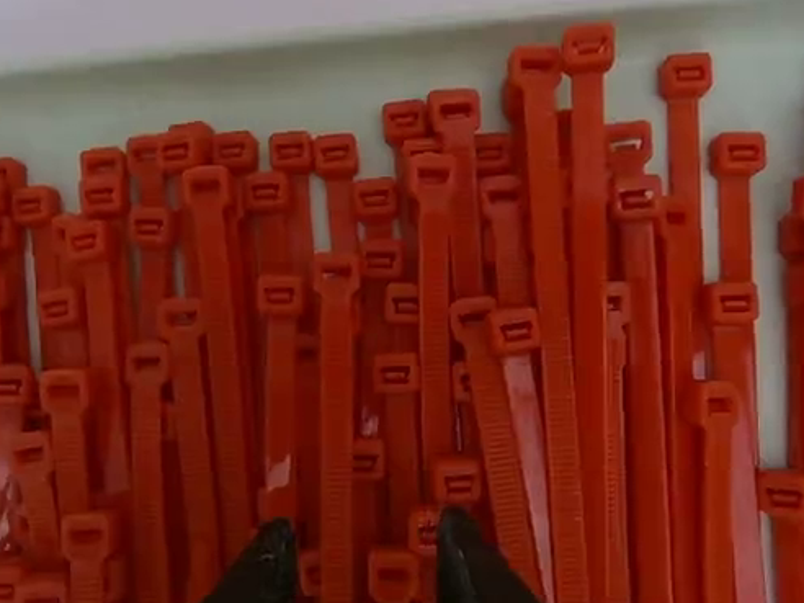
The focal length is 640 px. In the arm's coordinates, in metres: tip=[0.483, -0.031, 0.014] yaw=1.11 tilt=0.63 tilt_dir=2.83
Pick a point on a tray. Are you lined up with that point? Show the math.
Tray: at (239, 79)
Spot straight below the gripper: (385, 515)
Gap right in the picture ≈ -0.031 m
Gap up in the picture ≈ 0.092 m
Picture right, in the arm's axes = (cos(yaw), sin(yaw)) = (cos(1.11), sin(1.11)) = (0.445, 0.896)
Picture up, in the arm's axes = (-sin(yaw), cos(yaw)) = (-0.896, 0.445)
Move = gap right * picture right + gap up * picture up = -0.031 * (0.445, 0.896) + 0.092 * (-0.896, 0.445) = (-0.096, 0.013) m
Goal = tip + move = (0.483, -0.031) + (-0.096, 0.013) = (0.387, -0.018) m
Distance to move = sqrt((-0.096)^2 + 0.013^2) = 0.097 m
Lined up (within 0.02 m)? 0.097 >= 0.02, so no
